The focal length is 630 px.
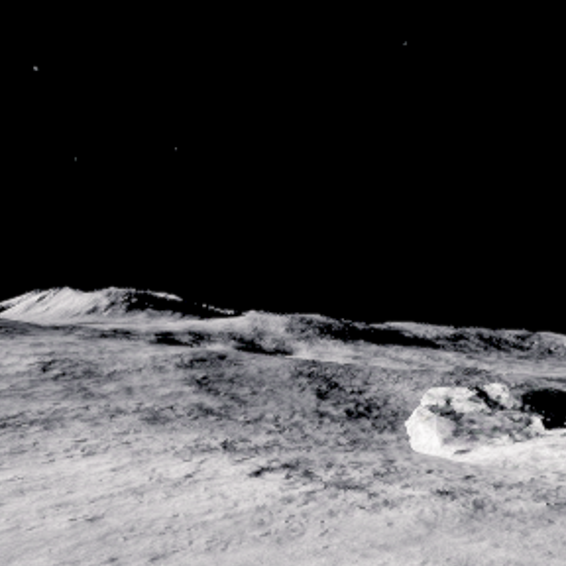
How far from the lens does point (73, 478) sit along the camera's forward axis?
25123mm

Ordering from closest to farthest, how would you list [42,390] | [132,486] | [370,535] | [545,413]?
[370,535] < [132,486] < [545,413] < [42,390]

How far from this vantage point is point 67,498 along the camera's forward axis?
20.3 meters

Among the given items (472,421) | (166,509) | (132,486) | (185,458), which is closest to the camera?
(166,509)

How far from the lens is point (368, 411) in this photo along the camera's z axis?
66.5 metres

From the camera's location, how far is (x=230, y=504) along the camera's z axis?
62.2ft

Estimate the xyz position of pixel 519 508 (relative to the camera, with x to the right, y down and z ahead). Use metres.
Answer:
(6.35, 6.29, 17.88)

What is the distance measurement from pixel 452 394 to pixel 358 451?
14471 mm

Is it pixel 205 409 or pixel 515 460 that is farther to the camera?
pixel 205 409

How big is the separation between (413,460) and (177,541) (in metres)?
24.0

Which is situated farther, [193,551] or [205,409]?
[205,409]

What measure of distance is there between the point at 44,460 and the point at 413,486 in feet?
61.8

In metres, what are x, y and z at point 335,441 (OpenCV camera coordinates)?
(3.59, 12.00, 46.76)

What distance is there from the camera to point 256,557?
12.6m

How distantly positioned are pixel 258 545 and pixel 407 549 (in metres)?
3.13

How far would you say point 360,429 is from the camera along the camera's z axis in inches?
2195

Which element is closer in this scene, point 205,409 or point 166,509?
point 166,509

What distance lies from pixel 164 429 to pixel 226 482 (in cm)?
2353

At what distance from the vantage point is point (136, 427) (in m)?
46.4

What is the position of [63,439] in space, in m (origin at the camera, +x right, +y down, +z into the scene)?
(-14.56, 10.53, 39.47)

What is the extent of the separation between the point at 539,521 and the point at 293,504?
6.70 metres

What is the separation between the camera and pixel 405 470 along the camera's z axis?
2916 centimetres

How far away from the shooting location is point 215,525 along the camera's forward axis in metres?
15.7
